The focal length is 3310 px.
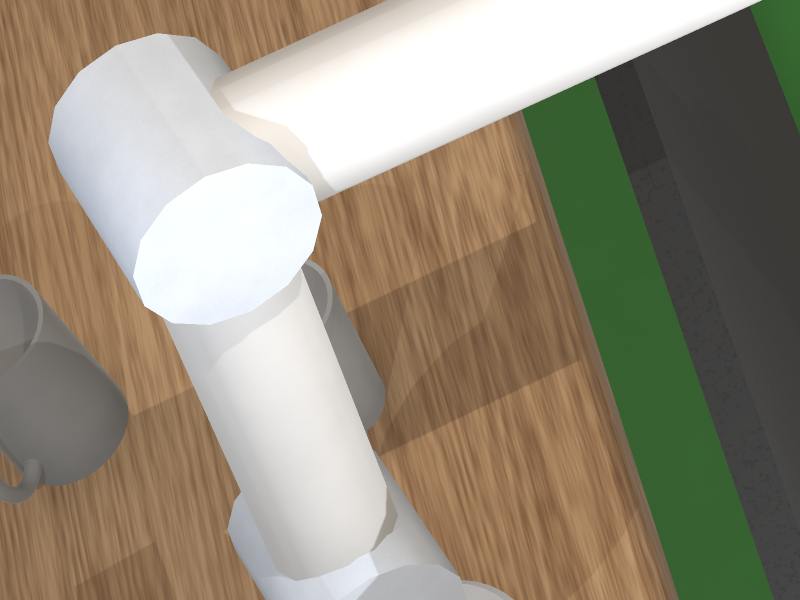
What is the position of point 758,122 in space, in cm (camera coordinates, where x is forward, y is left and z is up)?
(242.1, -26.2, 13.0)

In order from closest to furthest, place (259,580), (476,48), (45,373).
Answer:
(476,48) < (259,580) < (45,373)

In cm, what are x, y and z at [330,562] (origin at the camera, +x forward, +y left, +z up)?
(157.4, 3.3, -12.5)

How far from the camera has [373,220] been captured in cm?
195.2

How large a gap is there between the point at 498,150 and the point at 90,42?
320 millimetres

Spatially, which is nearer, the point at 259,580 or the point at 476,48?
the point at 476,48

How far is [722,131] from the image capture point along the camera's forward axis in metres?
2.00

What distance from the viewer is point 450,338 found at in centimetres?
188.4

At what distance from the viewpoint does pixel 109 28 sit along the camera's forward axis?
6.958 ft

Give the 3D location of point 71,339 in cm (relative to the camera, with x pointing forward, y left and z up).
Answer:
(189.1, 18.7, -2.3)

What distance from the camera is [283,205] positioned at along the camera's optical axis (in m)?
1.38

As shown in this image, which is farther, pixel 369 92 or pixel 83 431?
pixel 83 431

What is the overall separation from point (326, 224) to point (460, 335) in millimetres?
130

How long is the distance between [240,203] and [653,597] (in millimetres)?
467

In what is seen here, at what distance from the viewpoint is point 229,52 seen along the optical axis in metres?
2.07

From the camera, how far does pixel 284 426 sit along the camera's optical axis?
4.897 feet

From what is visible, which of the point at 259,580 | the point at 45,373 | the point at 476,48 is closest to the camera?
the point at 476,48

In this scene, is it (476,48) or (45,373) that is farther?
(45,373)

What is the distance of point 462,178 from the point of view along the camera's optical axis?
1.94m

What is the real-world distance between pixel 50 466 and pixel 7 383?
8.5 cm

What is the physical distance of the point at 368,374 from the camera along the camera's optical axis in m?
1.85

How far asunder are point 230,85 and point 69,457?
56.8cm

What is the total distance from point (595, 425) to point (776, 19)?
132.8 cm
